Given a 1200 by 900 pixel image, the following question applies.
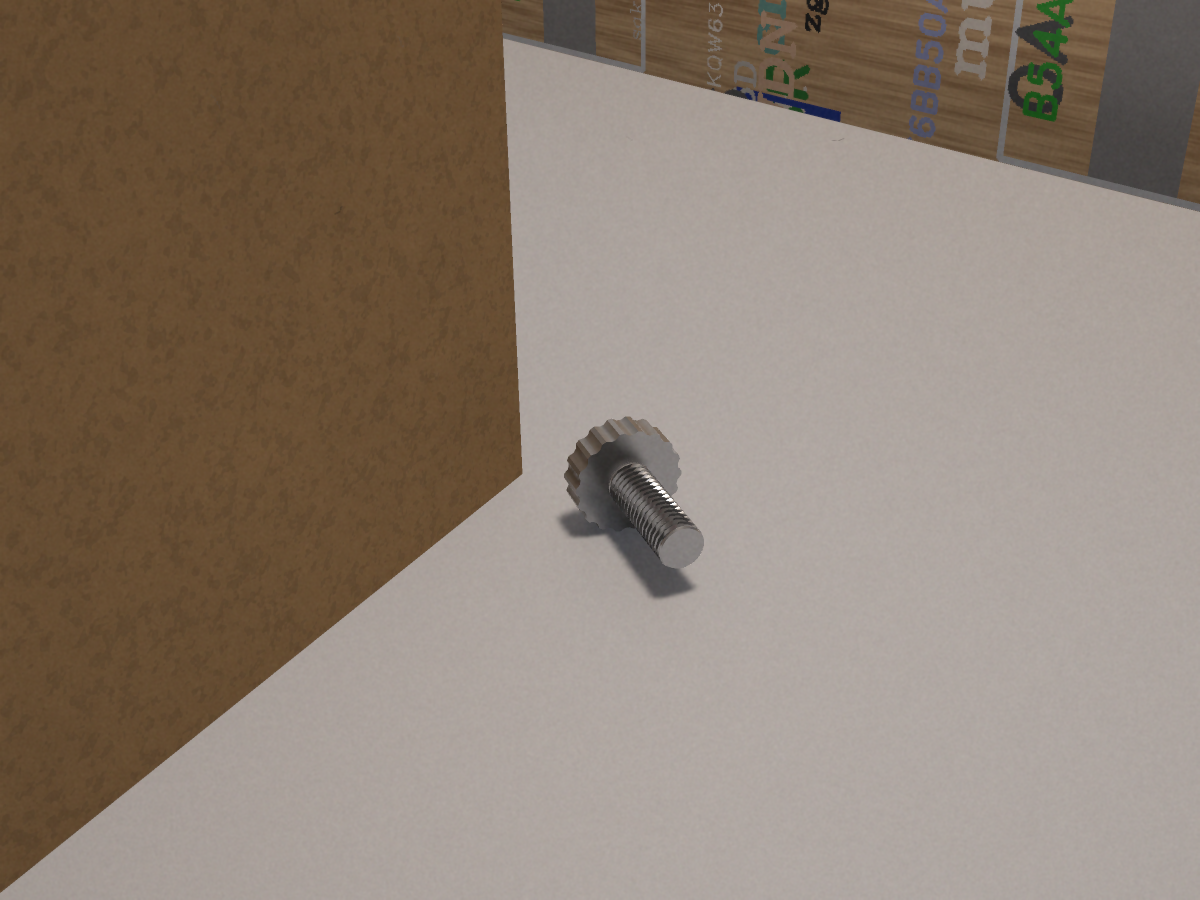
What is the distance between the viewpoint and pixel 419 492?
30.2cm

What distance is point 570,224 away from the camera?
468 millimetres

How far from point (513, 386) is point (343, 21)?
99 millimetres

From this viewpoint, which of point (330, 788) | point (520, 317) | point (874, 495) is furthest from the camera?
point (520, 317)

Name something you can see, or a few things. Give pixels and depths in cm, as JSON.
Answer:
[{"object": "bolt", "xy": [633, 487], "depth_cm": 30.1}]

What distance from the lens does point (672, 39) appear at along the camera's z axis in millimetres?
671

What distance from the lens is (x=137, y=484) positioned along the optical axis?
0.23 m

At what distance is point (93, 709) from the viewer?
0.778ft

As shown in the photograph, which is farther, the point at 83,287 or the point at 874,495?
the point at 874,495

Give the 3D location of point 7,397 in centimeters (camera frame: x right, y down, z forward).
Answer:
(-8.3, -0.7, 20.7)

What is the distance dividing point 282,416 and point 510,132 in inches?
12.23

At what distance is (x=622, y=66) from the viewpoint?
2.290 feet

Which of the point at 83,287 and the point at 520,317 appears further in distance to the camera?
the point at 520,317

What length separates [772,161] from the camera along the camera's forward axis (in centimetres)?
51.7

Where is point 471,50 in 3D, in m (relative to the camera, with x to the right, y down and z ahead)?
(-0.024, -0.075, 0.279)

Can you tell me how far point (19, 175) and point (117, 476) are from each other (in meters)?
0.05

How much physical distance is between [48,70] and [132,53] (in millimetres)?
15

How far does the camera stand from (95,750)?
240mm
